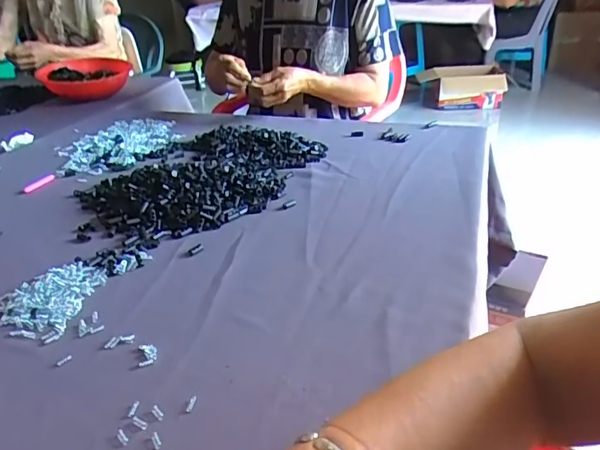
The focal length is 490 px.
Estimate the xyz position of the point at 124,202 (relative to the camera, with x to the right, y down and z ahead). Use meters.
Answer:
(-0.249, -0.032, 0.702)

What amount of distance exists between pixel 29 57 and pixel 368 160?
3.466ft

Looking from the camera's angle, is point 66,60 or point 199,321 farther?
point 66,60

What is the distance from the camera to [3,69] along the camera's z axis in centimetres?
134.5

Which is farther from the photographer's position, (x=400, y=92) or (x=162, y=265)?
(x=400, y=92)

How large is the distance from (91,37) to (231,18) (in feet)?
2.04

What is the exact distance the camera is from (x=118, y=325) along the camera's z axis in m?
0.50

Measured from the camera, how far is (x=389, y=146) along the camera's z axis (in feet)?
2.97

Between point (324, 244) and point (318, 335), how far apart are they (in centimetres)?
15.7

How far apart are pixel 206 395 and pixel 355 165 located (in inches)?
19.61

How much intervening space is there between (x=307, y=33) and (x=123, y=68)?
61.4cm

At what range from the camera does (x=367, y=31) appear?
40.81 inches

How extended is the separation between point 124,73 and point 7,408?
3.726ft

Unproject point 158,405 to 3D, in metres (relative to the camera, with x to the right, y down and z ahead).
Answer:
(-0.117, 0.149, 0.408)

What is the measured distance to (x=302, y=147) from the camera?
34.33 inches

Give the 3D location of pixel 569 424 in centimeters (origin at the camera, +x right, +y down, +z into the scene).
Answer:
(15.8, 11.7, 29.0)

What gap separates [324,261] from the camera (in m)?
0.59

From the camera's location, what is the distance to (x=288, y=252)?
610 mm

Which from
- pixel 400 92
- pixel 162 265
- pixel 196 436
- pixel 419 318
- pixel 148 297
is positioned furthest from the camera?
pixel 400 92

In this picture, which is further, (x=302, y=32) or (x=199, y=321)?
(x=302, y=32)

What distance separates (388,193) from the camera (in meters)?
0.72

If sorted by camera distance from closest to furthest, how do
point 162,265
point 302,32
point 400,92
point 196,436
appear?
point 196,436, point 162,265, point 302,32, point 400,92

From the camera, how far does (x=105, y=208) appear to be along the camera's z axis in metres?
0.71
